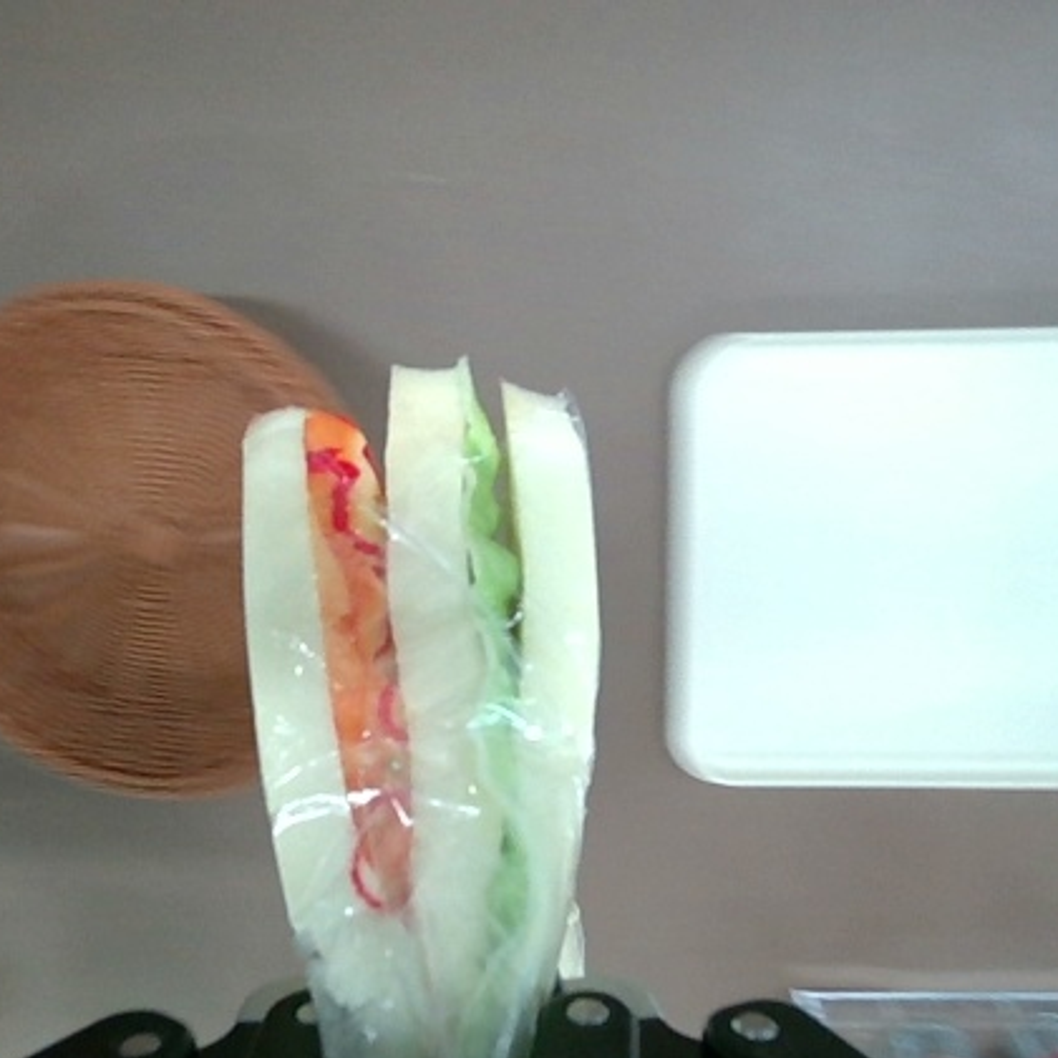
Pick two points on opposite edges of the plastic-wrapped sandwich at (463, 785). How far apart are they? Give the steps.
Actual size ≈ 4.3 cm
Opposite edges: (265, 795), (587, 779)
Size in the image = sqrt((587 - 265)^2 + (795 - 779)^2) = 322 px
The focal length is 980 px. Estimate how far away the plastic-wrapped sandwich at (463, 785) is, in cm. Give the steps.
Distance = focal length * actual size / size in the image = 980 * 4.3 / 322 = 13.1 cm
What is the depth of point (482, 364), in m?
0.543
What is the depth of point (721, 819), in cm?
60.6
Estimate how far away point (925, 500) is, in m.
0.543
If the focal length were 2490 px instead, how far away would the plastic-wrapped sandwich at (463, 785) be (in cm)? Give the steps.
Distance = focal length * actual size / size in the image = 2490 * 4.3 / 322 = 33.3 cm
